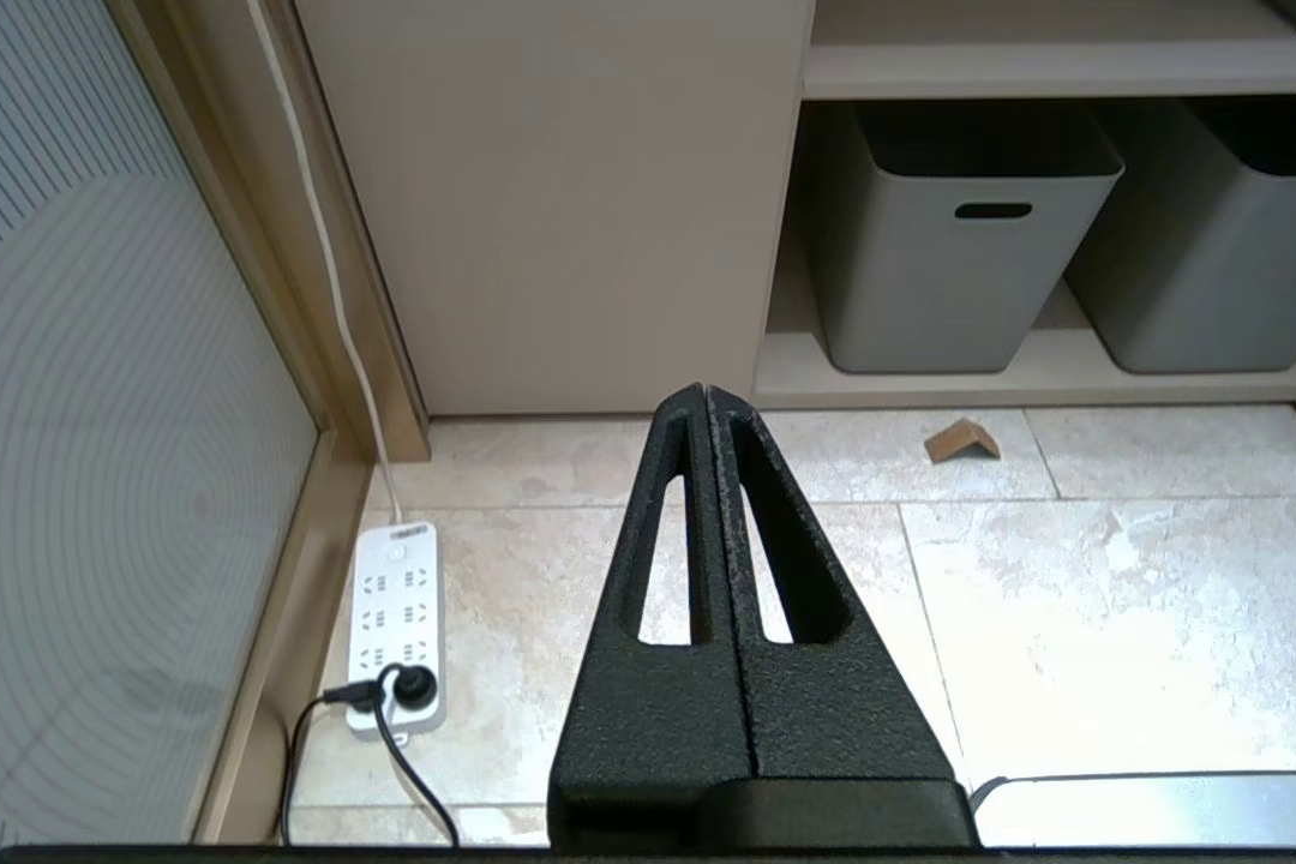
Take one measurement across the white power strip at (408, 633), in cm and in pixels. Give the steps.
Real size ≈ 9.4 cm
Edge pixels: (351, 635), (443, 632)
Size in the image = √((443 − 351)² + (635 − 632)²) = 92 px
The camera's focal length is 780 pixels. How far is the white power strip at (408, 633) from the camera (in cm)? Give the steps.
Depth = focal length × real size / size in the image = 780 × 9.4 / 92 = 79.7 cm
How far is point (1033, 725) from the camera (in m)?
0.766
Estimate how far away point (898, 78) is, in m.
0.690
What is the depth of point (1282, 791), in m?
0.487
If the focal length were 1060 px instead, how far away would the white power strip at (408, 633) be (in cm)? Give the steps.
Depth = focal length × real size / size in the image = 1060 × 9.4 / 92 = 108.3 cm
